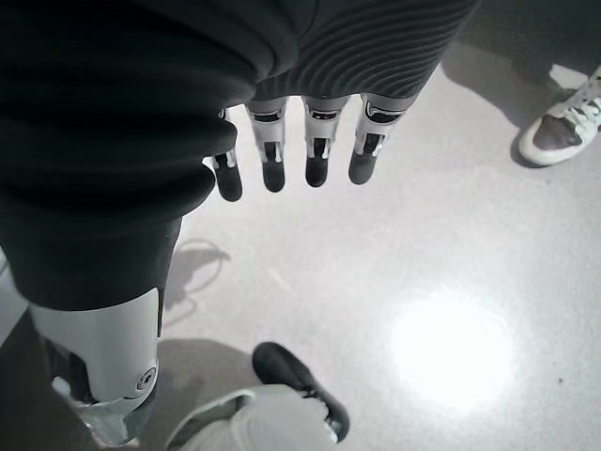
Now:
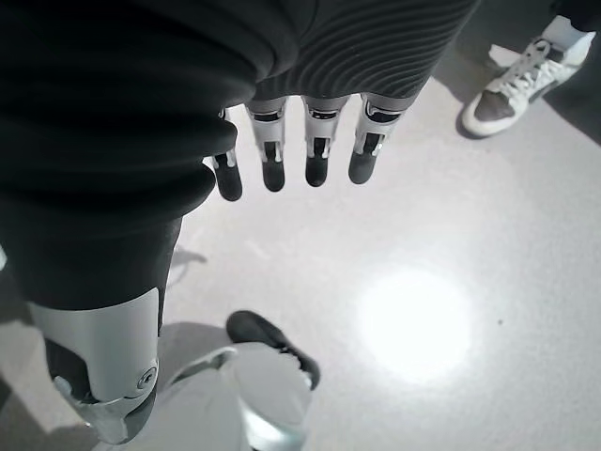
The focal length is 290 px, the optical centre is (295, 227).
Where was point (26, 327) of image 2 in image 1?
hidden
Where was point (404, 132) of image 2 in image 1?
[450, 157]
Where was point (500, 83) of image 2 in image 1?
[565, 108]
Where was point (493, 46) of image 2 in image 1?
[555, 66]
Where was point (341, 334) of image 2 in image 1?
[374, 378]
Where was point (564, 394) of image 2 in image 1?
out of view
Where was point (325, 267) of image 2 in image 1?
[358, 301]
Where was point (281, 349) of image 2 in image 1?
[307, 393]
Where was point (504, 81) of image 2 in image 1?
[570, 106]
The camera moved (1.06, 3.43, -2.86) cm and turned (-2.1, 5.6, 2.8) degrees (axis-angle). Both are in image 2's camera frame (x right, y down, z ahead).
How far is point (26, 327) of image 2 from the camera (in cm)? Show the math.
In image 1: hidden, so can't triangulate
Depth by eye ≈ 58.2 cm
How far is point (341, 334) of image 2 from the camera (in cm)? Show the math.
In image 1: (374, 378)
Lens distortion: small
Corrected for the turn = (374, 378) rotated by (2.1, -5.6, -2.8) degrees = (350, 358)
Disparity in y = 358 − 334 = 24 px
Pixels from centre = 358 − 227 = 131 px
Depth = (focal length × move down − pixels from centre × move ahead) ÷ disparity = (290 × 3.43 − 131 × (-2.86)) ÷ 24 = (994.7 − (-374.66)) ÷ 24 = 1369.36 ÷ 24 = 57.1 cm
